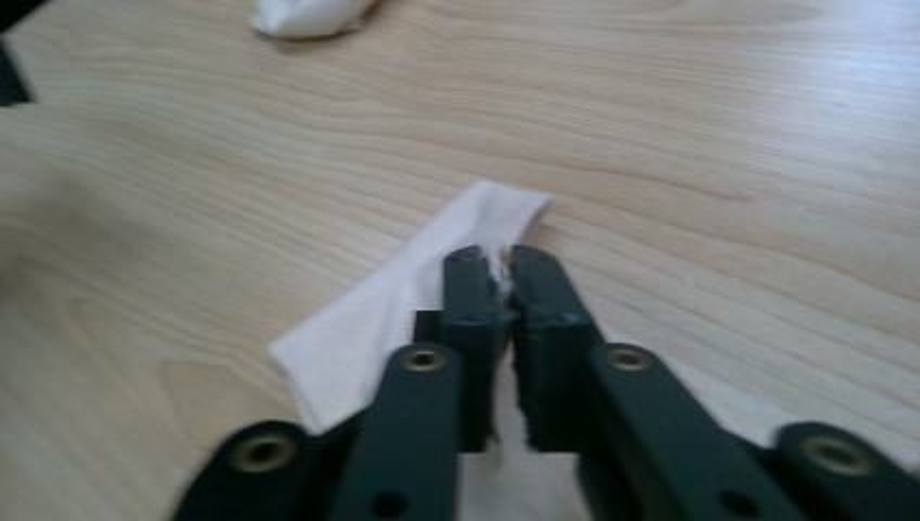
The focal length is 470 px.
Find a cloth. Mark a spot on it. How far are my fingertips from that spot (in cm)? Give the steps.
Where the fingertips would meet: pixel (496, 287), depth ~ 11.2 cm
Cloth: pixel (330, 352), depth ~ 12.8 cm
Forward = object depth - fingertip depth = 12.8 - 11.2 = 1.6 cm
Right of the fingertips ~ -4.4 cm
Down from the fingertips ~ 1.9 cm
Total distance = sqrt(forward**2 + right**2 + down**2) = sqrt(1.6**2 + (-4.4)**2 + 1.9**2) = 5.1 cm
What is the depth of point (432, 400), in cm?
6.1
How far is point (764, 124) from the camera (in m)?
0.15
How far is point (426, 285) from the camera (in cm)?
13.1
